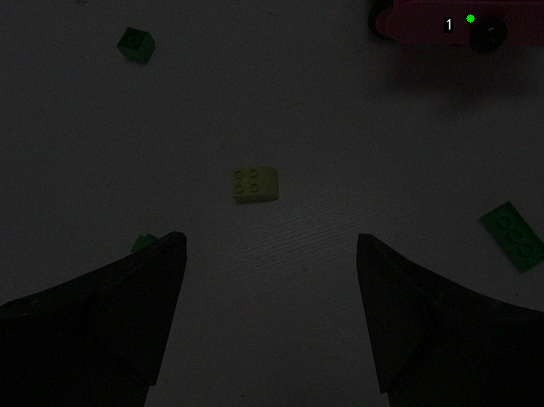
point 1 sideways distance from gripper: right: 172 millimeters
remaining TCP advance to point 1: 246 millimeters
